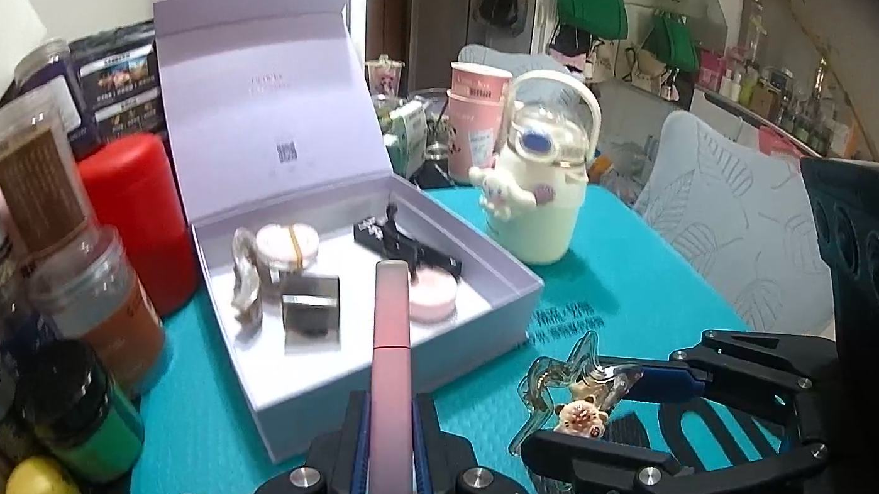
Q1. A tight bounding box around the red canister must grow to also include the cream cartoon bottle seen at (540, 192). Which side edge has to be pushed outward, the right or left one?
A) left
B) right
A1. B)

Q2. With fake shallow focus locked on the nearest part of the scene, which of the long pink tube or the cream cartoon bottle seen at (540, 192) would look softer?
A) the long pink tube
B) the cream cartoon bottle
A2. B)

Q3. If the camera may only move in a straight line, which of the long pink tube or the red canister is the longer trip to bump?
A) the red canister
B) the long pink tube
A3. A)

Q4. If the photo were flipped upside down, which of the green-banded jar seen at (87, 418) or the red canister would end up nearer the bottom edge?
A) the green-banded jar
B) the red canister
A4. B)

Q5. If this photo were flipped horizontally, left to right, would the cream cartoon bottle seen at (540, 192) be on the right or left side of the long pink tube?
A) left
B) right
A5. A)

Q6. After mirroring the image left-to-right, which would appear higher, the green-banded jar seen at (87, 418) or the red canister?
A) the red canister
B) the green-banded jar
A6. A)

